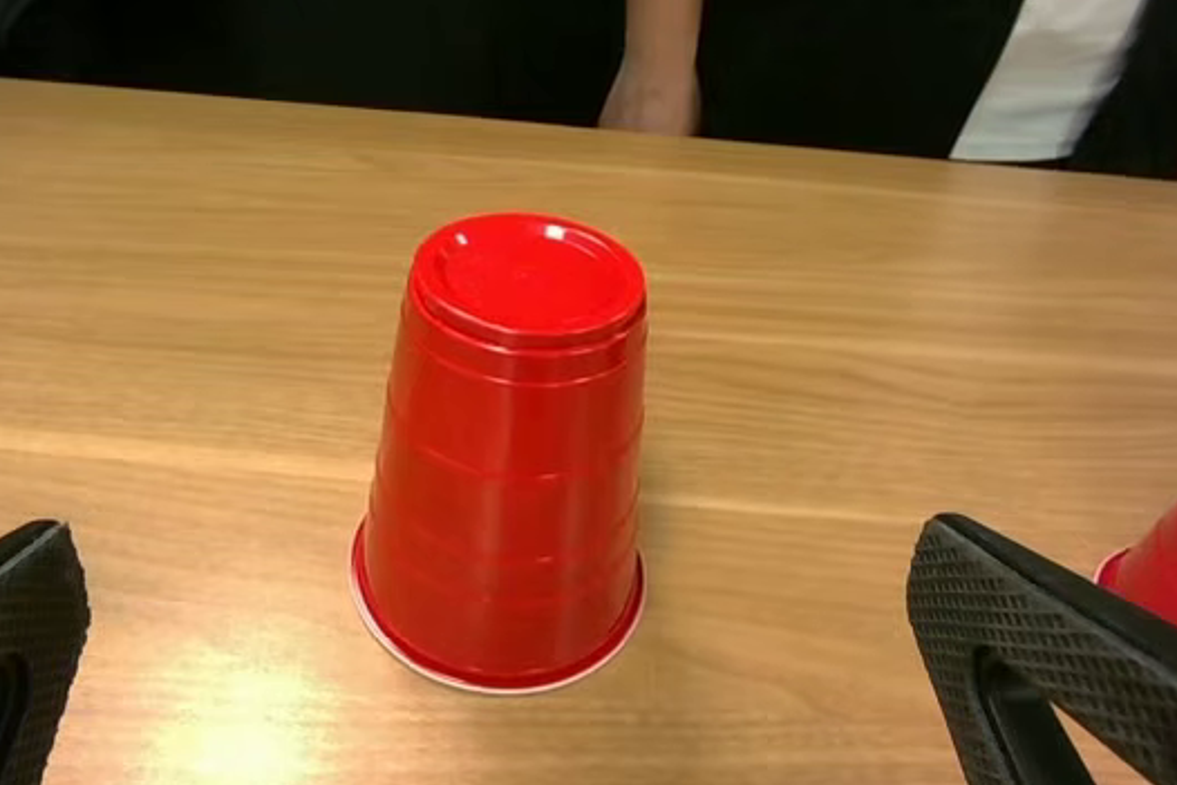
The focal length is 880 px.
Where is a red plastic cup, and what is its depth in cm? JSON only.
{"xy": [497, 580], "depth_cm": 23.7}
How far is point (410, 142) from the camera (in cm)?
57.9
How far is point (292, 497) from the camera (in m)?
0.309
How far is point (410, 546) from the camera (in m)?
0.244
